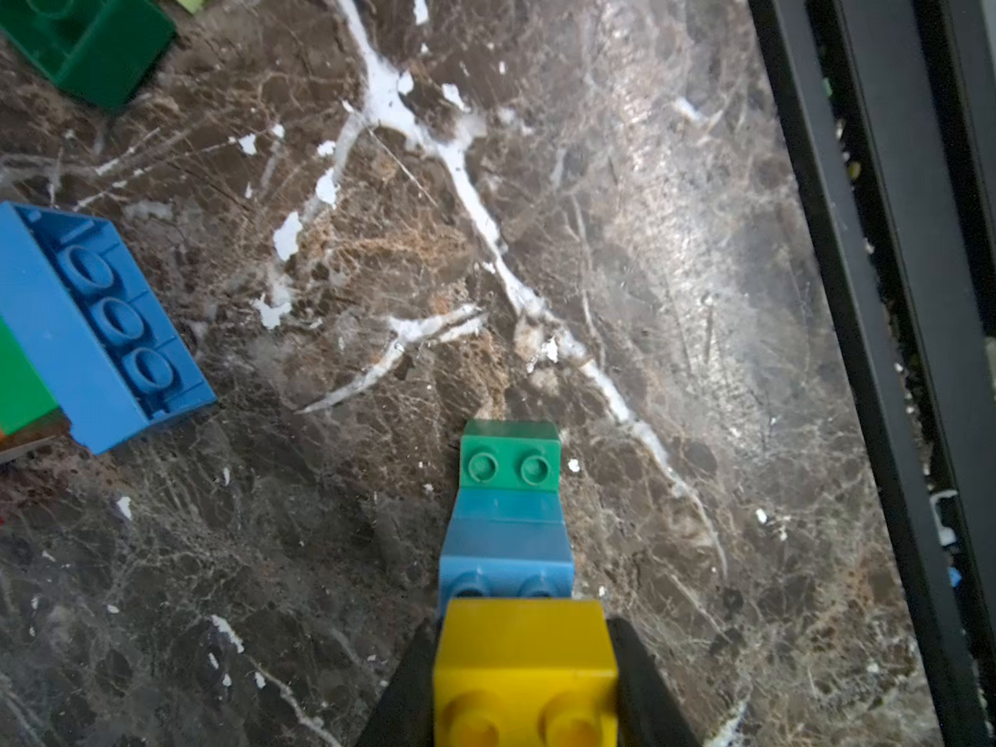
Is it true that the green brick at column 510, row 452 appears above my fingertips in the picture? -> yes
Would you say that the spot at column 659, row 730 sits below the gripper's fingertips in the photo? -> yes
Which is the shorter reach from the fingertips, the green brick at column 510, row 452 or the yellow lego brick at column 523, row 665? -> the yellow lego brick
